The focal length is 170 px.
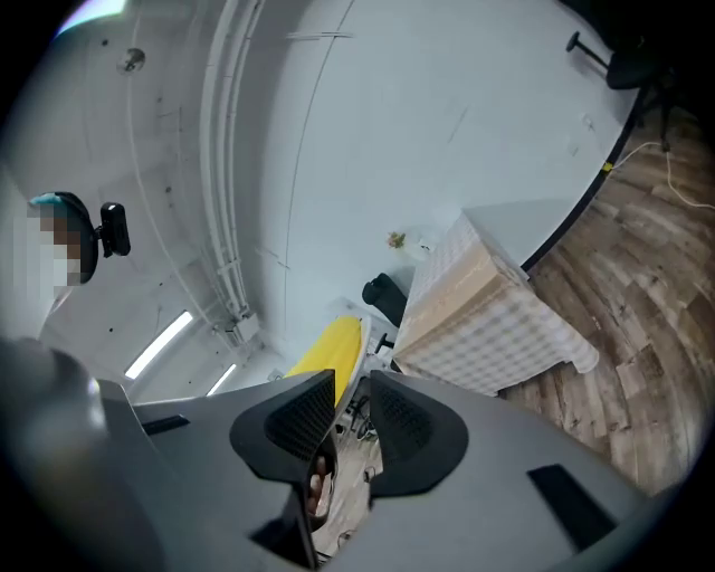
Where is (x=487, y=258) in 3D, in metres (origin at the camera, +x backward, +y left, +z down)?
(-0.469, -0.437, -0.092)

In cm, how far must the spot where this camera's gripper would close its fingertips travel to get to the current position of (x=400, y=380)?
3.8

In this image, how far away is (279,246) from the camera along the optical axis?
6.911 feet

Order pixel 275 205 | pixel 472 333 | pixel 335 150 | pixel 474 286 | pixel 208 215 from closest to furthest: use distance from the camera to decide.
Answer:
pixel 474 286 < pixel 472 333 < pixel 335 150 < pixel 208 215 < pixel 275 205

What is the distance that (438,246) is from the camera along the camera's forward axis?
1.123m

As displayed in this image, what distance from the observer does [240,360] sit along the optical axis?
4445 mm

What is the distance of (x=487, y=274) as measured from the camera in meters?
0.434

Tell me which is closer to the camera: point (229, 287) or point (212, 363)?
point (229, 287)

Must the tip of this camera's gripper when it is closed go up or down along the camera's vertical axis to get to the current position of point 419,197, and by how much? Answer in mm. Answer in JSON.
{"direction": "up", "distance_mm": 715}

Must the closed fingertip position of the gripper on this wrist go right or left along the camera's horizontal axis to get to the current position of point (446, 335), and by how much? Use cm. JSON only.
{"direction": "right", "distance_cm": 35.8}

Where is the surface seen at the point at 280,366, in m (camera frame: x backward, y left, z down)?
(-5.136, 2.487, 2.717)

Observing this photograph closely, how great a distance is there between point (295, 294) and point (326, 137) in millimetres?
2165

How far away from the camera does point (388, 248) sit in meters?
1.495

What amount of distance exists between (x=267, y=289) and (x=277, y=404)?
3.333 m

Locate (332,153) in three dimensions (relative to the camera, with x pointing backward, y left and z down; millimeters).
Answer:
(-1162, 182, -1083)

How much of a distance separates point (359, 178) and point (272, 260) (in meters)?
1.786

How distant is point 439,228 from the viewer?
1.192m

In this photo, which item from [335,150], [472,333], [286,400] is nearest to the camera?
[286,400]

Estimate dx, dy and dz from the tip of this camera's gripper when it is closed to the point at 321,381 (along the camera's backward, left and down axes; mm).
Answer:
(17, 12, 2)

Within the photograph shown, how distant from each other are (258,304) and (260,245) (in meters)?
1.909

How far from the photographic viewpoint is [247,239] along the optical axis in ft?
7.694

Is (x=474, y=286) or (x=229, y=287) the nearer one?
(x=474, y=286)

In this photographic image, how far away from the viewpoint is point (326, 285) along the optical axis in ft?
7.157

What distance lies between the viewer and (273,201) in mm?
1707

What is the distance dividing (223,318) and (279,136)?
3.524 meters

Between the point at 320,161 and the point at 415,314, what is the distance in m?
1.418

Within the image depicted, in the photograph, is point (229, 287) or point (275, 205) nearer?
point (275, 205)
